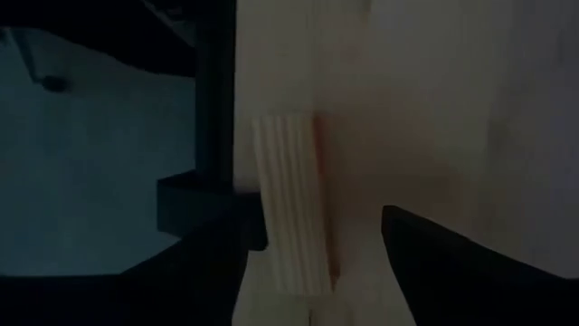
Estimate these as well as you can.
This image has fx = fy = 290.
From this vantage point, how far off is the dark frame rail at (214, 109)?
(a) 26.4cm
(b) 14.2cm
(b)
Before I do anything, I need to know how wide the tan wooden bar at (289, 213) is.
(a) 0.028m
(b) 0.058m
(a)
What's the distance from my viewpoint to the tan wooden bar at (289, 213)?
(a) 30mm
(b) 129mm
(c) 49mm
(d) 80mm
(b)
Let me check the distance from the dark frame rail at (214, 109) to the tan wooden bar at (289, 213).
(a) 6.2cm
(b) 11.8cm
(a)
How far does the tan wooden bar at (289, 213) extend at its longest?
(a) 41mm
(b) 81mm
(b)
